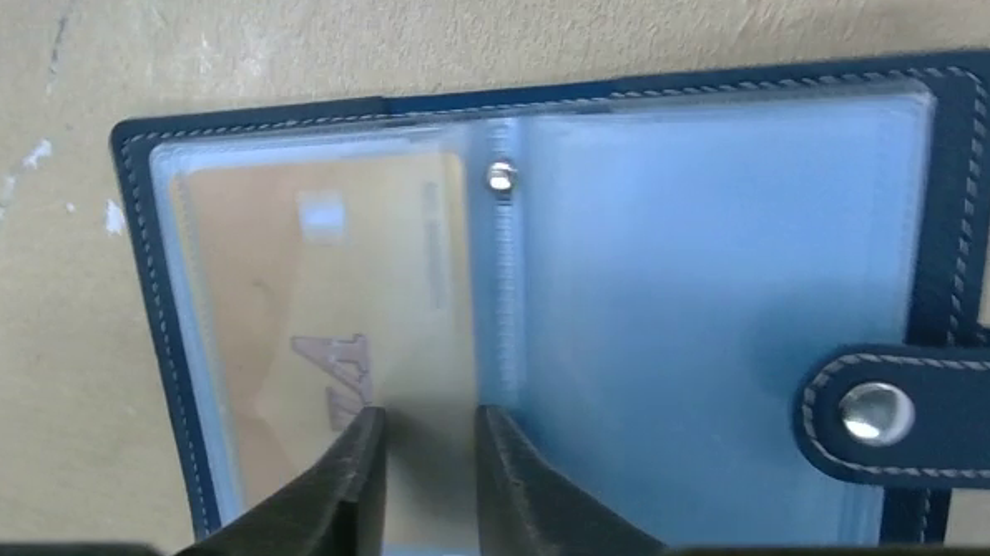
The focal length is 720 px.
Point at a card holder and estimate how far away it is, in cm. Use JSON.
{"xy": [656, 259], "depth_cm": 13.7}
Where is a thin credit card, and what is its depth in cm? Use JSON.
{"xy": [324, 239], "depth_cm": 14.8}
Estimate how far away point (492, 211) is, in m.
0.140
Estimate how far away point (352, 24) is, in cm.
13.8
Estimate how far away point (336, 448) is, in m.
0.117
